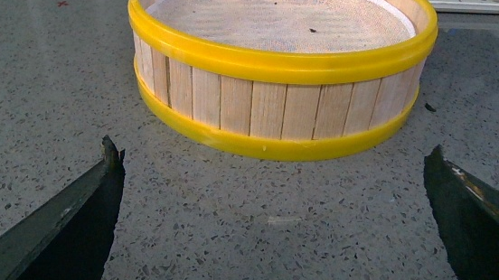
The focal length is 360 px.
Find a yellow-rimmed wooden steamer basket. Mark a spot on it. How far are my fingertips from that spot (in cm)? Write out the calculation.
Where the fingertips would meet: pixel (269, 167), depth ≈ 10.2 cm
Yellow-rimmed wooden steamer basket: pixel (241, 99), depth ≈ 19.2 cm
Ahead = object depth - fingertip depth = 19.2 - 10.2 = 9.0 cm
Right of the fingertips ≈ -0.7 cm
Down from the fingertips ≈ -1.7 cm
Straight-line distance = √(ahead² + right² + down²) = √(9.0² + (-0.7)² + (-1.7)²) = 9.2 cm
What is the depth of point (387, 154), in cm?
21.7
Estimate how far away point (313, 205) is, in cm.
18.2
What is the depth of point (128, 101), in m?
0.251
